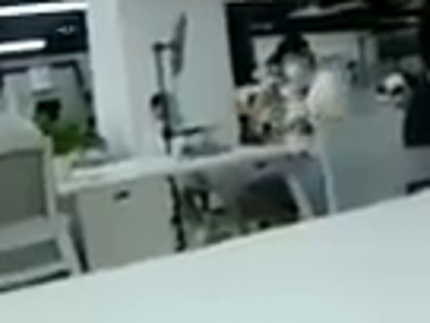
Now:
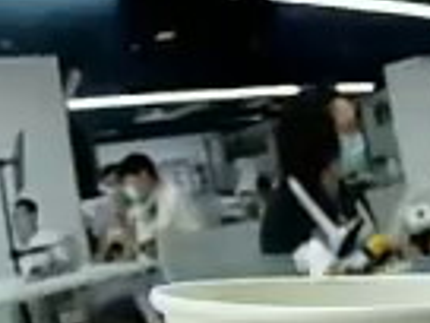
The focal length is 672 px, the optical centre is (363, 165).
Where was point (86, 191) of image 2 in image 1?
[241, 79]
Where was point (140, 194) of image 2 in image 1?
[298, 76]
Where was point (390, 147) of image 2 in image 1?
out of view
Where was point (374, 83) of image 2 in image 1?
out of view
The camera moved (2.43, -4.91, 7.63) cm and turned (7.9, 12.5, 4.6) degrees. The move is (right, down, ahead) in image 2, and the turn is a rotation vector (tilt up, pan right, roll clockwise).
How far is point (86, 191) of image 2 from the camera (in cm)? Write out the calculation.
In image 1: (241, 79)
Lens distortion: too large to triangulate
Depth by eye ≈ 565.3 cm
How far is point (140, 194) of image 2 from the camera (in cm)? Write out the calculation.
In image 1: (298, 76)
Lens distortion: too large to triangulate
Depth by eye ≈ 368.3 cm
